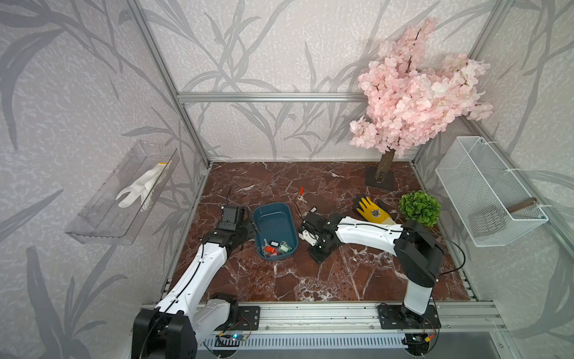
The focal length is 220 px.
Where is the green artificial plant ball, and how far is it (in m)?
(420, 205), 0.877 m
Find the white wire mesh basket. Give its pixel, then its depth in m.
(498, 212), 0.617 m
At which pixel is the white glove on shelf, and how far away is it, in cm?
(144, 188), 64.4 cm
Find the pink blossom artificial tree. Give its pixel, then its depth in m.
(411, 94), 0.629 m
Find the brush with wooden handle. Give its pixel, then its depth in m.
(534, 201), 0.606 m
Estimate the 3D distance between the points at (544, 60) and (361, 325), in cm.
96.4
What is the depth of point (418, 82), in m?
0.619
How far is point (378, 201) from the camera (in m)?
1.058
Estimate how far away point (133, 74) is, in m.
0.744
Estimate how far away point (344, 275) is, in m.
0.847
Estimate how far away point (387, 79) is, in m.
0.677
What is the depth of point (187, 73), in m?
0.897
